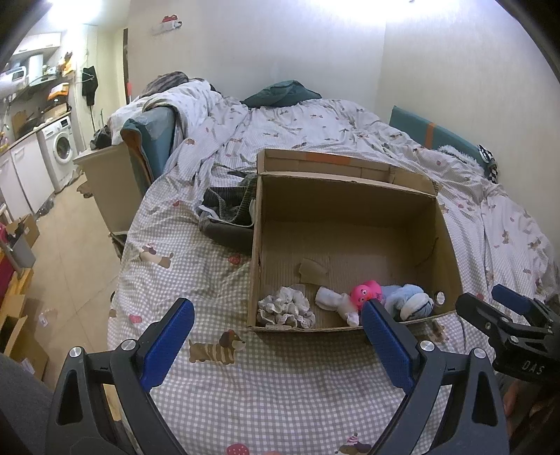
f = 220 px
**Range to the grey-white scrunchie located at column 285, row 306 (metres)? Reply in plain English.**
The camera sees the grey-white scrunchie located at column 285, row 306 at a depth of 0.244 meters.

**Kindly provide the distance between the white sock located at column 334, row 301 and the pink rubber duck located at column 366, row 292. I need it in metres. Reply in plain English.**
The Euclidean distance from the white sock located at column 334, row 301 to the pink rubber duck located at column 366, row 292 measures 0.046 meters.

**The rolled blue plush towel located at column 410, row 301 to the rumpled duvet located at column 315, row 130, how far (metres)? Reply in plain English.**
The straight-line distance between the rolled blue plush towel located at column 410, row 301 and the rumpled duvet located at column 315, row 130 is 1.027 meters.

